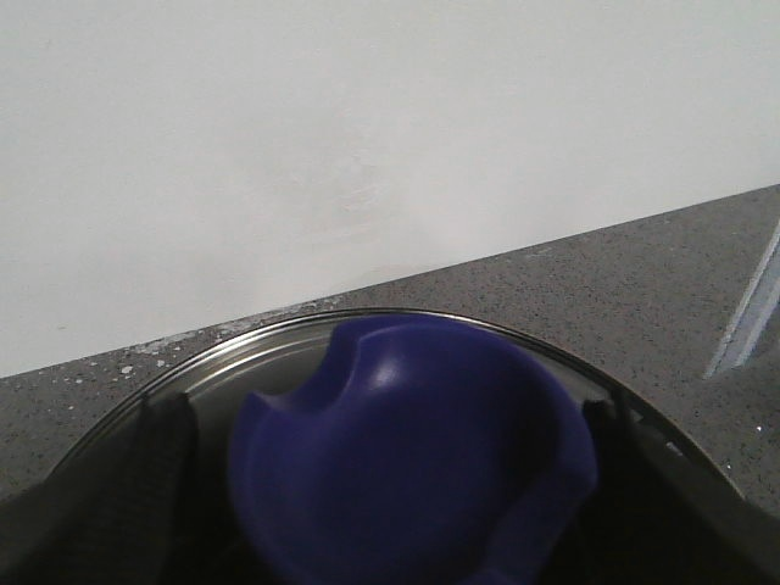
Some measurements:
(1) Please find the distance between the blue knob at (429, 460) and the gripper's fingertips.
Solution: 11 millimeters
